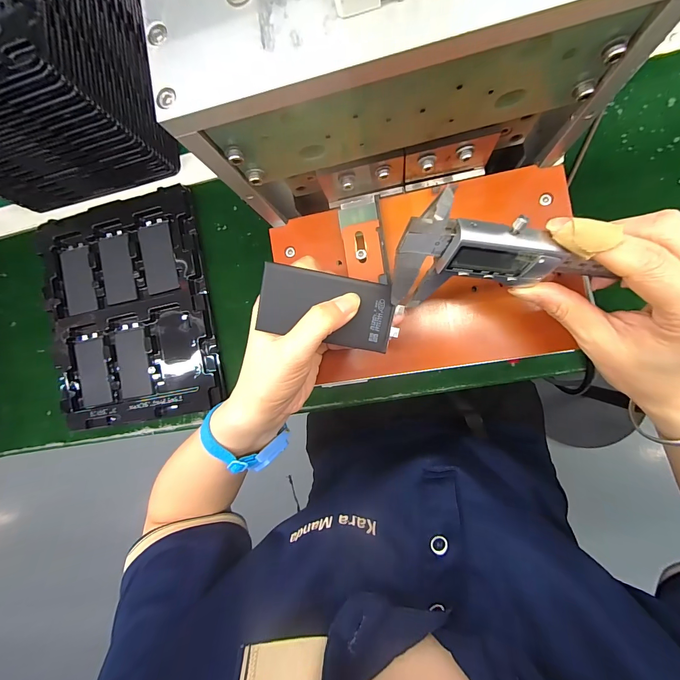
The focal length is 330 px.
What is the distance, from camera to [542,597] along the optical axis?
19.7 cm

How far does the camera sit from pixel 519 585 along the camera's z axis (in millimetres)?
204

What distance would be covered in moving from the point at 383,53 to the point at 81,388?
1.623ft

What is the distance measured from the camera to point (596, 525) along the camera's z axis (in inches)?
33.51

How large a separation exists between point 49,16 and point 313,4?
0.282 m

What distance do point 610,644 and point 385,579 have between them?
0.392ft

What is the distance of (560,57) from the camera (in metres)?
0.152

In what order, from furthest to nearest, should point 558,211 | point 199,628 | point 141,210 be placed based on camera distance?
1. point 141,210
2. point 558,211
3. point 199,628

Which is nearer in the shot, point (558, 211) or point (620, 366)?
point (620, 366)

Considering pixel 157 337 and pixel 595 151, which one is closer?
pixel 595 151

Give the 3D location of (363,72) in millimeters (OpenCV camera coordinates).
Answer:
(10, -112, 138)

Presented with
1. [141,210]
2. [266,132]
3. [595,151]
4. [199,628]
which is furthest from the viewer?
[141,210]

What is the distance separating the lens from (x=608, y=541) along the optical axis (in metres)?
0.824

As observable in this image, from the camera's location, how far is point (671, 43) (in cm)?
32.2

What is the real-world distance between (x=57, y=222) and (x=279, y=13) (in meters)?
0.448

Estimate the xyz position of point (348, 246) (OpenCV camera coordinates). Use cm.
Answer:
(0.7, -7.3, 25.9)

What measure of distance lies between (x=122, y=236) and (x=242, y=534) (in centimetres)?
37.5

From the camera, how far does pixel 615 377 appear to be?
0.196 m

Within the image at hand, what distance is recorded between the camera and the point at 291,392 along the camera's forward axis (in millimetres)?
219

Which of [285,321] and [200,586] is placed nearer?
[285,321]

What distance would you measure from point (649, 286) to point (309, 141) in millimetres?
183

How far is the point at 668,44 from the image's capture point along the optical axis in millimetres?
324

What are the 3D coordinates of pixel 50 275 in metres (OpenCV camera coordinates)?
(-0.372, -0.084, 0.433)
